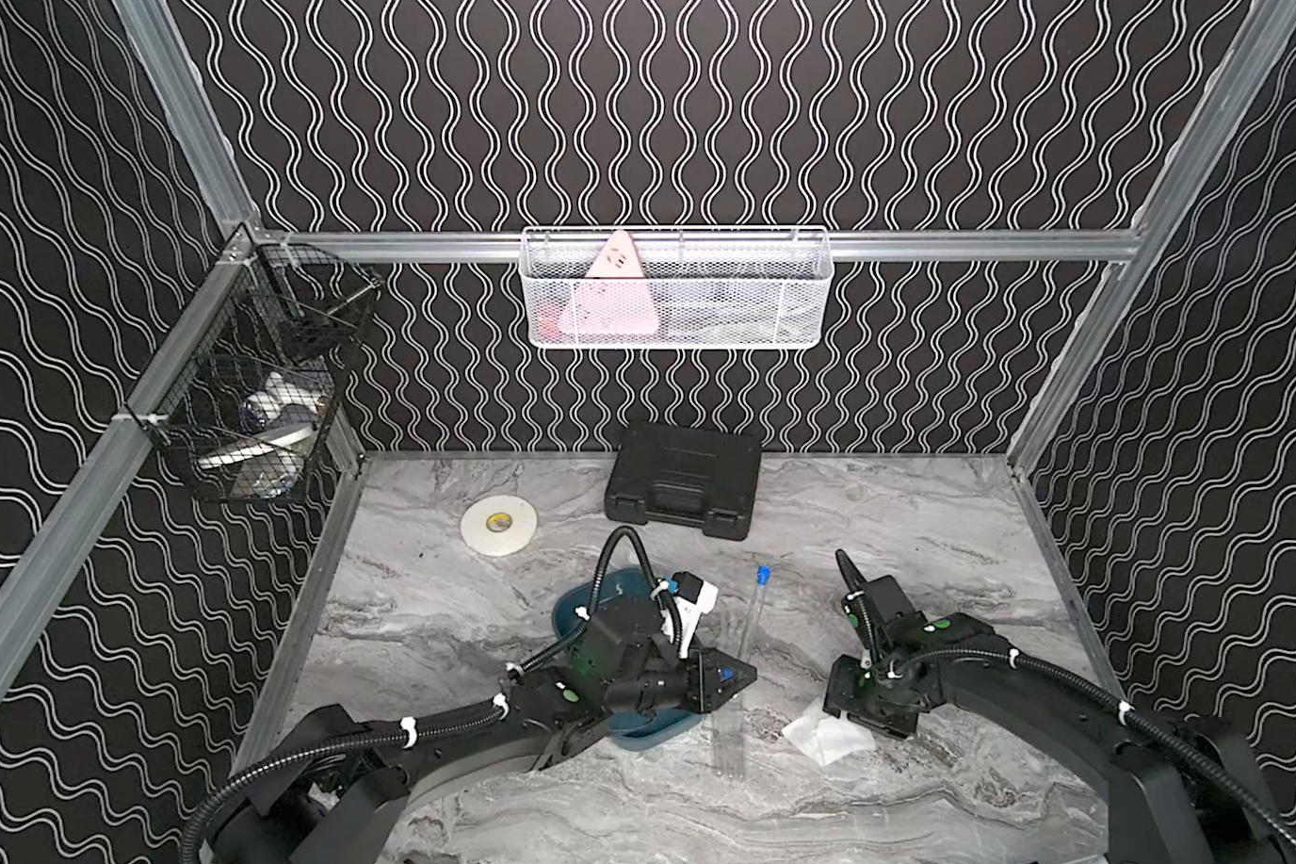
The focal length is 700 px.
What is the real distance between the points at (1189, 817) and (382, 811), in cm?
50.6
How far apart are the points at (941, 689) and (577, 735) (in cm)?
33.3
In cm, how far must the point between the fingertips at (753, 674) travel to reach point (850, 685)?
11.6
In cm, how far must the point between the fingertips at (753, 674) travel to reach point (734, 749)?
15.6
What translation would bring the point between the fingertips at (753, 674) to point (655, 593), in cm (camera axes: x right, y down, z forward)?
-11.3, -9.7, -5.1
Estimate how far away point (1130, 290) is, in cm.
98.6
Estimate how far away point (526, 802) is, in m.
0.865
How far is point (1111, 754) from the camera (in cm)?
47.4
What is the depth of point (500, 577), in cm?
107.2
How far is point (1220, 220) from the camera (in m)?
0.834
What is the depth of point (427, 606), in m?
1.051
